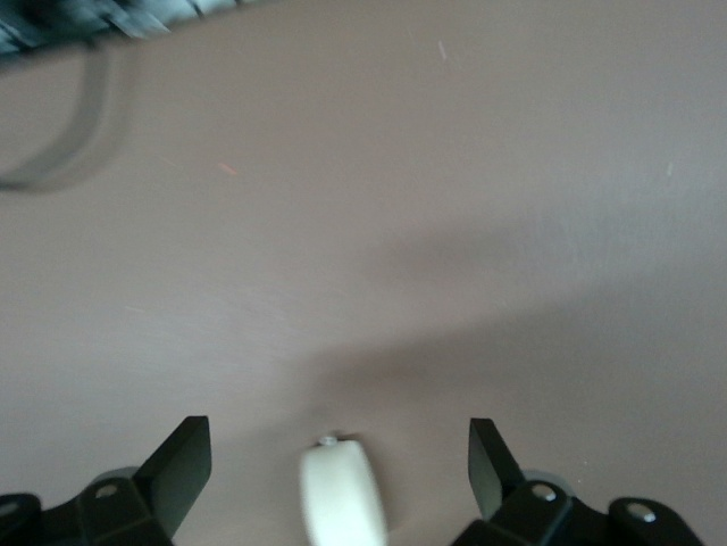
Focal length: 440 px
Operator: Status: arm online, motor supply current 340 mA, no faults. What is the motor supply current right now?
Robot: 340 mA
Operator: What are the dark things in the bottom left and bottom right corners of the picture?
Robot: The gripper's black fingers
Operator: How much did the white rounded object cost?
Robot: The photo doesn't show what it cost, so I can't tell.
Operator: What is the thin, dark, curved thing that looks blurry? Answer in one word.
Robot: Cable
Operator: The spot at pixel [345, 387] or the point near [337, 502]: which one is nearer the camera?
Robot: Closer: the point near [337, 502]
Operator: Tell me the distance from the viewpoint to the spot at pixel [249, 65].
Robot: About 28.0 cm from the camera.
Operator: Depth estimate for the spot at pixel [666, 399], please.
Robot: That's 26.9 cm.
